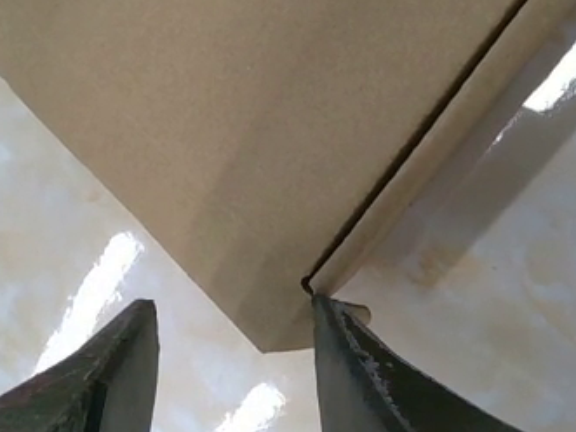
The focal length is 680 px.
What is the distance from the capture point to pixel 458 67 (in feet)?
0.405

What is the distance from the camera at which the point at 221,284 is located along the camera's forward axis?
0.159 m

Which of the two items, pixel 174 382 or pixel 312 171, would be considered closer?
pixel 312 171

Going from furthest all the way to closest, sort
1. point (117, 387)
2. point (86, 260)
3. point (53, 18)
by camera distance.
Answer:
point (86, 260) > point (53, 18) > point (117, 387)

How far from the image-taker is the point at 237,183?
0.152m

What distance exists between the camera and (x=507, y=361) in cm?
15.7

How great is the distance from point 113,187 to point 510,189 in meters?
0.095

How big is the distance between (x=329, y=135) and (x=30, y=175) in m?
0.126

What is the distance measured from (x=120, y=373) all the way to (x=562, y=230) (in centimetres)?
9.7

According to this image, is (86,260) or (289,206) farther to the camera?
(86,260)

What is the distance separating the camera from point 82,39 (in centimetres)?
16.7

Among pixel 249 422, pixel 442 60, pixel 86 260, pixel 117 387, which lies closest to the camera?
pixel 117 387

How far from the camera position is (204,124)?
15.4cm

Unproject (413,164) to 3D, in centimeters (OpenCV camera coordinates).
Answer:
(2.4, -1.0, 13.2)

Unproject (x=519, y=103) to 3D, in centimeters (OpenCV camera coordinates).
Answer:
(4.8, -2.4, 14.6)

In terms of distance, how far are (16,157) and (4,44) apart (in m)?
0.053

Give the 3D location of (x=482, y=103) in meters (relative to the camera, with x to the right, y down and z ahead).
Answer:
(0.035, -0.020, 0.126)

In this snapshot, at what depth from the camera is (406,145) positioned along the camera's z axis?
13.1cm

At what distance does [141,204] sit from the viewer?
168 millimetres

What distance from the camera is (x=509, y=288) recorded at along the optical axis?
154 millimetres

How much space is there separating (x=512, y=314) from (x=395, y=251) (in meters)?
0.030

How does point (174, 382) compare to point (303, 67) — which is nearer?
point (303, 67)

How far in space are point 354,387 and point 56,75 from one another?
0.390 ft
